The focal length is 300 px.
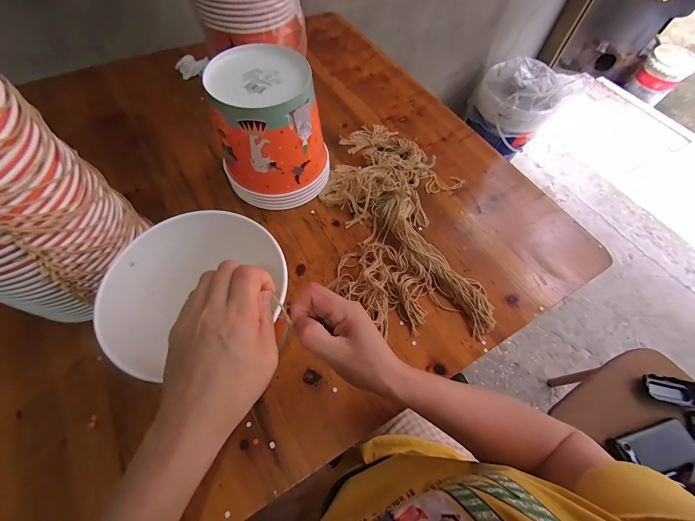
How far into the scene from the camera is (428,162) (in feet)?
1.708

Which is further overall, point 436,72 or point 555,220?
point 436,72

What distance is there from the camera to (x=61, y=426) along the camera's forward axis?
0.335 meters

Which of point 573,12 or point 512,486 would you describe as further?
point 573,12

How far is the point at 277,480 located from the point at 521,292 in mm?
385

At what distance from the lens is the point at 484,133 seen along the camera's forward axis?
1.231 m

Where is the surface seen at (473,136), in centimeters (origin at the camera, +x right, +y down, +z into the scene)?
(23.3, -23.0, 55.8)

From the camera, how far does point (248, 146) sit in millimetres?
386

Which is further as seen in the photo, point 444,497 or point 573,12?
point 573,12

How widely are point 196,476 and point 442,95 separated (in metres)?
1.366

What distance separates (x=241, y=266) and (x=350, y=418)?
0.738ft

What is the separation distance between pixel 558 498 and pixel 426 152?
19.30 inches

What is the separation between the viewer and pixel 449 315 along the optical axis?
1.331ft

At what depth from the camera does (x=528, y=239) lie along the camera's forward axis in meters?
0.466

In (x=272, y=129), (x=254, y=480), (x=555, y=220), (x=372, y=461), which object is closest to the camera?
(x=254, y=480)

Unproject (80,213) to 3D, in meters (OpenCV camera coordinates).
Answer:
(-0.269, -0.048, 0.304)

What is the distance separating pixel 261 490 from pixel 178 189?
439 millimetres

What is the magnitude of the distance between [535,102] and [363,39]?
741 millimetres

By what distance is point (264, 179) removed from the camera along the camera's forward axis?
1.403 ft

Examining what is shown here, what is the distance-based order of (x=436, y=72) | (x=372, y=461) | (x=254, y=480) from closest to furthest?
(x=254, y=480)
(x=372, y=461)
(x=436, y=72)

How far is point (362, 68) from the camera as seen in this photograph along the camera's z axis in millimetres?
662

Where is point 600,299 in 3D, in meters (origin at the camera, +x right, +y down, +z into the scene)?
(0.973, 0.150, 1.161)

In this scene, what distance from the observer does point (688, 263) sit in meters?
1.226
